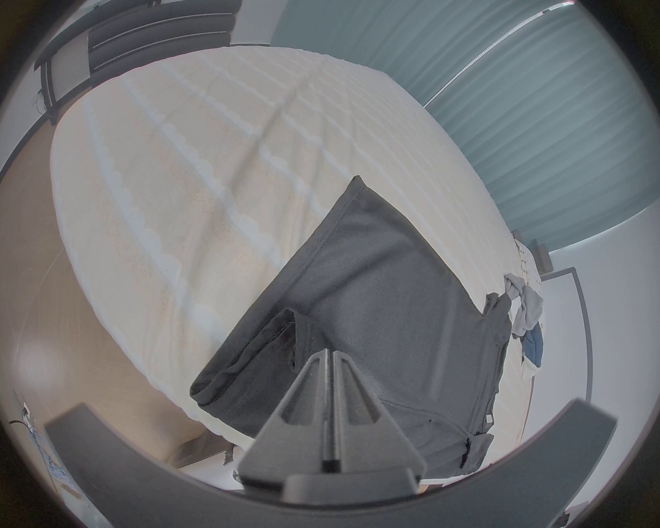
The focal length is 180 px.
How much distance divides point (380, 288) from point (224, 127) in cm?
25.9

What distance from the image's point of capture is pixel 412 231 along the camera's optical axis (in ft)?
0.785

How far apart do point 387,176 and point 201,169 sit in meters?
0.263

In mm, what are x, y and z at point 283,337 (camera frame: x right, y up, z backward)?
(-34, -56, -128)

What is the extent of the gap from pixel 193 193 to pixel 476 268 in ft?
1.744

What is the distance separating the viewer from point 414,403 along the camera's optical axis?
0.167 meters

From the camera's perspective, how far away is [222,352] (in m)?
0.106

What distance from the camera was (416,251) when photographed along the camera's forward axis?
0.773ft

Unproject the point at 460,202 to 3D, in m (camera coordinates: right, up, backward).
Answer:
(0.381, 0.177, -0.427)

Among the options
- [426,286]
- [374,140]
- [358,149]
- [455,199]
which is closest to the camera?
[426,286]

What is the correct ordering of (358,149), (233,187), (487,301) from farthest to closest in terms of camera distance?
(487,301), (358,149), (233,187)

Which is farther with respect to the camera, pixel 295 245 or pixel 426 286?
pixel 426 286

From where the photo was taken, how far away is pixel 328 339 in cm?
14.4

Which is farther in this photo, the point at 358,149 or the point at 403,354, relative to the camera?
the point at 358,149

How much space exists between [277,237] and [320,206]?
0.206 feet

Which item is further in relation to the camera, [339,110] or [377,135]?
[377,135]

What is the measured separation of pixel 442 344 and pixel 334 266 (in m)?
0.203

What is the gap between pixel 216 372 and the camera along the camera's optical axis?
98 mm

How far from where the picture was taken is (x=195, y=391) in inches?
3.40

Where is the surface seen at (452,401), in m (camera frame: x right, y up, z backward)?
(0.194, -0.215, -0.200)

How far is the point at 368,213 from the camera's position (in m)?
0.210

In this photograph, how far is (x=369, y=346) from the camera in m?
0.162

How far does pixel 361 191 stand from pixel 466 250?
1.026ft
